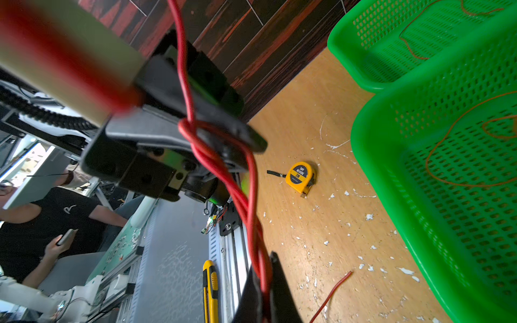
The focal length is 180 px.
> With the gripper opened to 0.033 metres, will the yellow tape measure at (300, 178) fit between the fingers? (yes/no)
No
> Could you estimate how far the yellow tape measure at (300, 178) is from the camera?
It's about 0.370 metres away.
